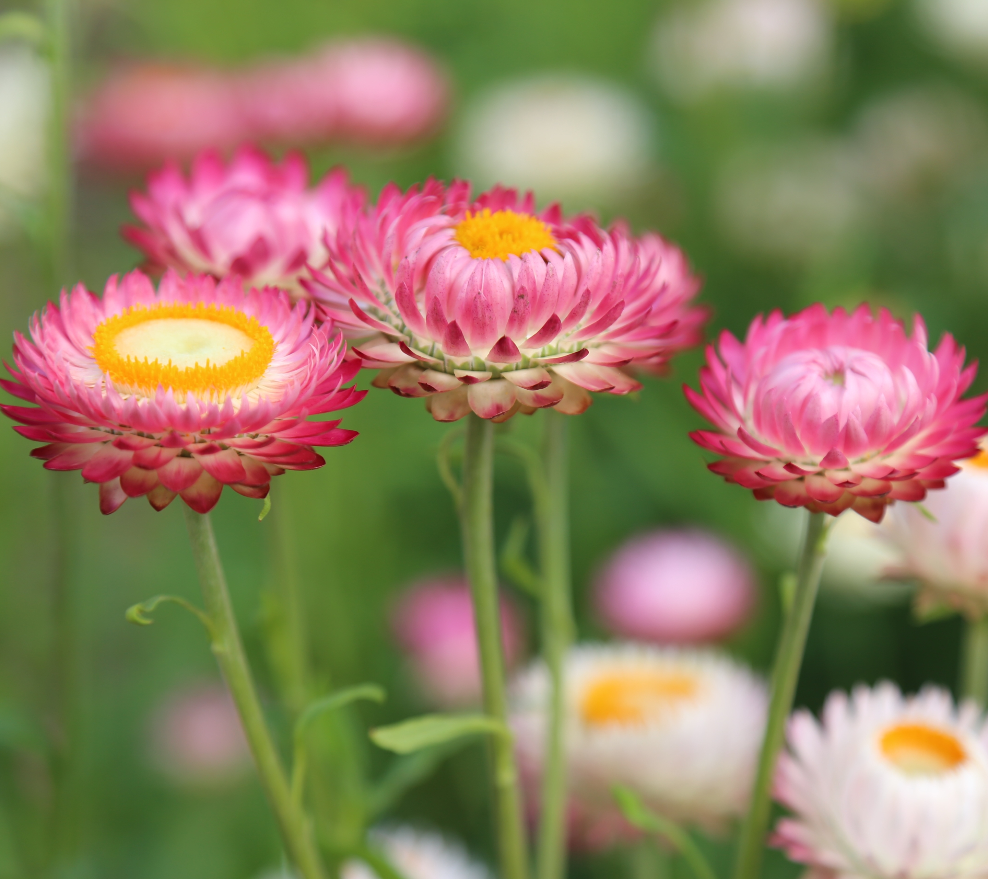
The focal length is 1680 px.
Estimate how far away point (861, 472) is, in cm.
21.7
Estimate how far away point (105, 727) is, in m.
0.467
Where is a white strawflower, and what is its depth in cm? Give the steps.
Position in the image: (650, 729)
Opposite edges: (514, 711), (759, 743)
Size in pixels = √((759 − 514)² + (743 − 711)²) = 247 px
True size ≈ 4.5 cm
Distance from the camera = focal length × true size / size in pixels = 1680 × 4.5 / 247 = 30.6 cm
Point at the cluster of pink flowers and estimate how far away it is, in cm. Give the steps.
Position in the image: (263, 104)
Opposite edges: (79, 125), (447, 83)
Size in pixels = √((447 − 79)² + (125 − 83)²) = 370 px
True size ≈ 10.7 cm
Distance from the camera = focal length × true size / size in pixels = 1680 × 10.7 / 370 = 48.6 cm
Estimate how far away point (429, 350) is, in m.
0.216
